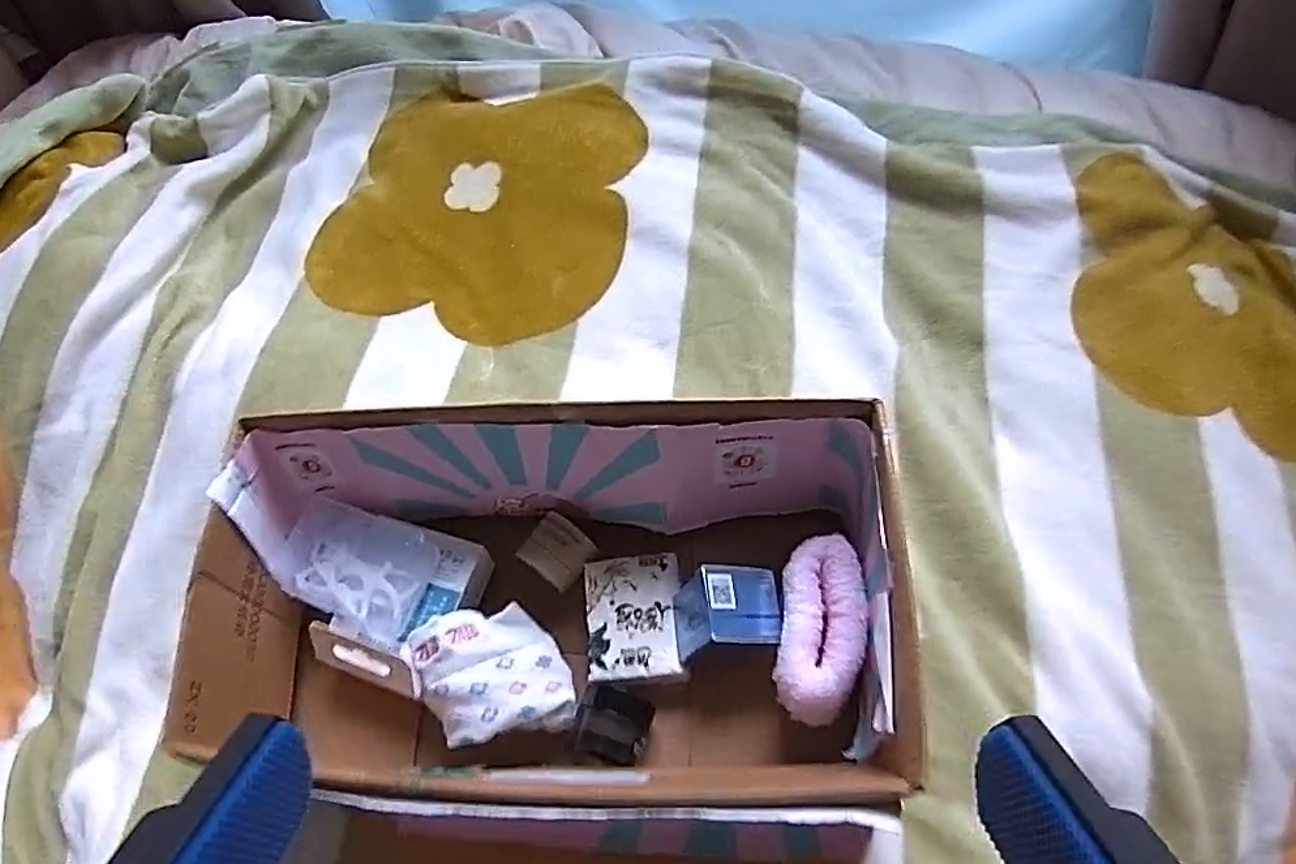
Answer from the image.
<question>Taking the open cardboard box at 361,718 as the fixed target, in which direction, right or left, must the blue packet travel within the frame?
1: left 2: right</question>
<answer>1</answer>
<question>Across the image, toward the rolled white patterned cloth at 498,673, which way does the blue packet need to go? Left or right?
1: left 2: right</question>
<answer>1</answer>
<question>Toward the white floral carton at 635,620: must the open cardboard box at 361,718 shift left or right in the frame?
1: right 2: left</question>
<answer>1</answer>
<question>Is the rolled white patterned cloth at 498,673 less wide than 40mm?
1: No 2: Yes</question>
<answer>1</answer>
